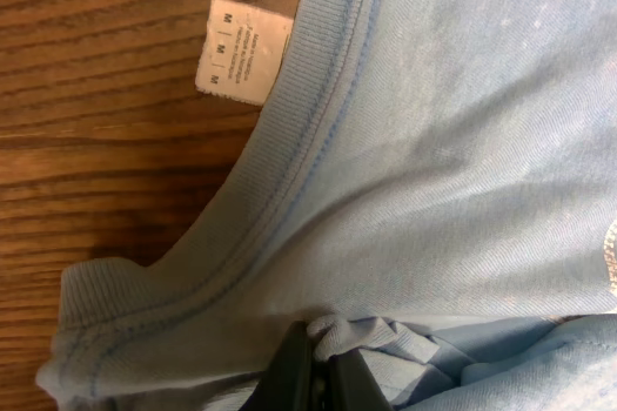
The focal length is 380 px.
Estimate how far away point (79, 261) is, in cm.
12.0
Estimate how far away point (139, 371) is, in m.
0.116
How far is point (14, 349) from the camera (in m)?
0.125
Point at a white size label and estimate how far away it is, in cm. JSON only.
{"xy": [241, 51], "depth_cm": 11.1}
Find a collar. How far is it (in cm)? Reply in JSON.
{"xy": [261, 172], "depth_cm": 11.6}
